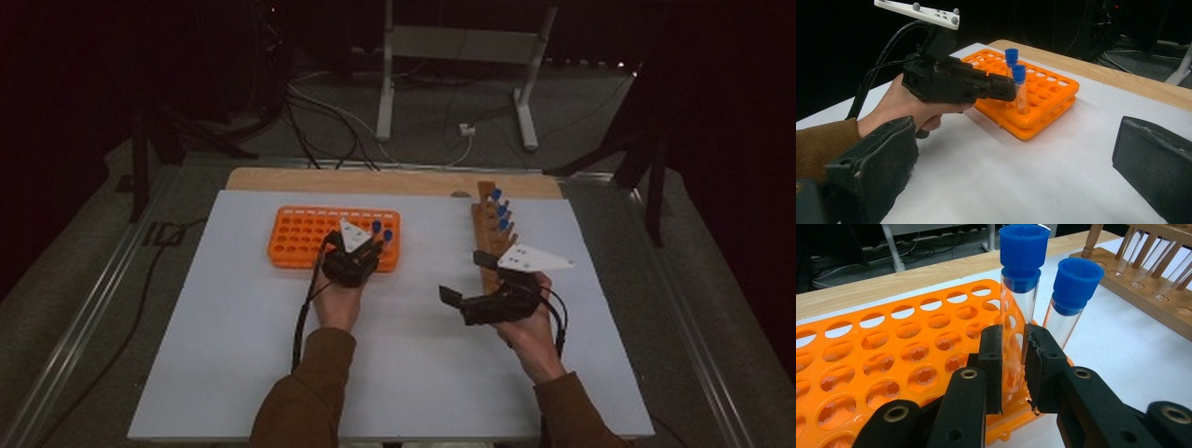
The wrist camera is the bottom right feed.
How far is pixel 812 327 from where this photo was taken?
14.5 cm

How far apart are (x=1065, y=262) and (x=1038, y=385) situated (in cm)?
4.8

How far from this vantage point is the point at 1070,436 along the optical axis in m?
0.06

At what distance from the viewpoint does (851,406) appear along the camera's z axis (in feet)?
0.35

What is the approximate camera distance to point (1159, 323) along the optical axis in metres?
0.23

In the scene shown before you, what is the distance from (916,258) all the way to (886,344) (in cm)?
174.3

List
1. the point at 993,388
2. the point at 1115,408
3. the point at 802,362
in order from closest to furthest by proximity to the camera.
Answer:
the point at 1115,408
the point at 993,388
the point at 802,362

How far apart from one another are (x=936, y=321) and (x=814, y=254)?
6.529 feet

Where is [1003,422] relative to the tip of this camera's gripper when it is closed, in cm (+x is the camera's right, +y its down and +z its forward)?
(-0.4, 4.6, 1.1)

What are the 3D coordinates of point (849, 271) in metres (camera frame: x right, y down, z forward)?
(-1.093, -0.496, 1.523)

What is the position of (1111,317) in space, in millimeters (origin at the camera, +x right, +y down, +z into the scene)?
(135, -22, 232)

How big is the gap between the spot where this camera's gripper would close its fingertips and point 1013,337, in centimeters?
3.5

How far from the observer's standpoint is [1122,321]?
0.23 m

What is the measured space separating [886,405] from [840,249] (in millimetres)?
1716

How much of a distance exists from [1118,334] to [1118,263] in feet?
0.43

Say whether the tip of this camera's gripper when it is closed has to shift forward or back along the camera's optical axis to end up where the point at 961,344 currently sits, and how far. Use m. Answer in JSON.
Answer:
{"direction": "forward", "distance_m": 0.024}

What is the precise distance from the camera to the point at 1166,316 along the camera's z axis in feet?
0.72

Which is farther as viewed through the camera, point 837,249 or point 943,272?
point 837,249

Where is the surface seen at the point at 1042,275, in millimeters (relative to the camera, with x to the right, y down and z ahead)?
(71, -88, 293)

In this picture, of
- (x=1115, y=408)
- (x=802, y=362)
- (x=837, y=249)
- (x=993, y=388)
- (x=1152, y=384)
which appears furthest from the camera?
(x=837, y=249)

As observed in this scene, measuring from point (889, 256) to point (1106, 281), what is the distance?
1.85 m

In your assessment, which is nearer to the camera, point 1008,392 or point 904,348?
point 1008,392

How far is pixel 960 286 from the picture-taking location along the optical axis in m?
0.18

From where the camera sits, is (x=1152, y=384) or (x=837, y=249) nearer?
(x=1152, y=384)

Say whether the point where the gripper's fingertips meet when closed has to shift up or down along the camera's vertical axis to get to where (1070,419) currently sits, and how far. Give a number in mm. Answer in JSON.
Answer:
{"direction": "down", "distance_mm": 20}

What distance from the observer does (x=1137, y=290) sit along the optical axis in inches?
9.66

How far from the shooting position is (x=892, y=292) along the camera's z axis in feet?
0.96
